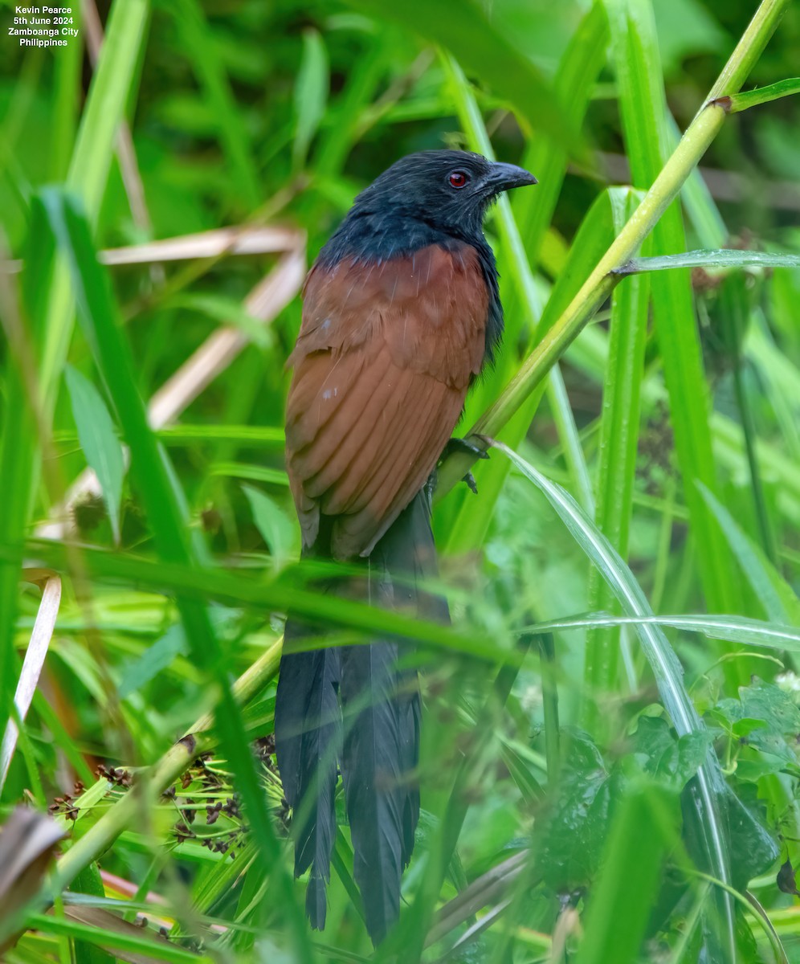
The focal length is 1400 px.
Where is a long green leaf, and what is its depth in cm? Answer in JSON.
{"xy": [615, 454], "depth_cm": 67.3}
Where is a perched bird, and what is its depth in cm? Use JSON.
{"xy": [379, 492], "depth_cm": 67.8}
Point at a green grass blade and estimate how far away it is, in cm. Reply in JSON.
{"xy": [517, 259], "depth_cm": 74.7}
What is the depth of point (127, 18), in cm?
85.7
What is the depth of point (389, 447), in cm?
69.9
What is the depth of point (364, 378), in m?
0.71
